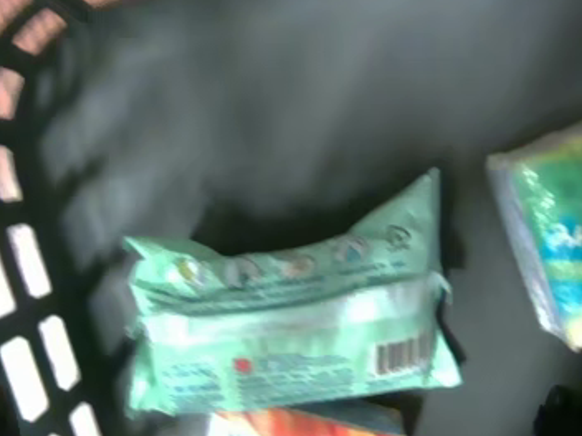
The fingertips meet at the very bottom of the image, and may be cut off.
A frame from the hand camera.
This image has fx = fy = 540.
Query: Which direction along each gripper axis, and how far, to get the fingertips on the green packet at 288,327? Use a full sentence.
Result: The TCP reaches the green packet at 288,327 after a tool-frame translation of 0.3 in to the right, 1.5 in down and 3.1 in forward.
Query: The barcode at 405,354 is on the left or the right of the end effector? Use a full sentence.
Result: With respect to the fingers, the barcode at 405,354 is located on the right.
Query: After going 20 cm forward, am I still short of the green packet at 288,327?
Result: no
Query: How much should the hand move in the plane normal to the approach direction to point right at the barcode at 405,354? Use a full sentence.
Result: The alignment correction needed for the barcode at 405,354 in the tool frame is 1.9 in to the right and 2.0 in down.
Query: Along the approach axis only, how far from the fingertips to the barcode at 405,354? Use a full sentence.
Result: The forward offset of the barcode at 405,354 from the gripper's fingertips along the gripper's pointing direction is 3.2 in.
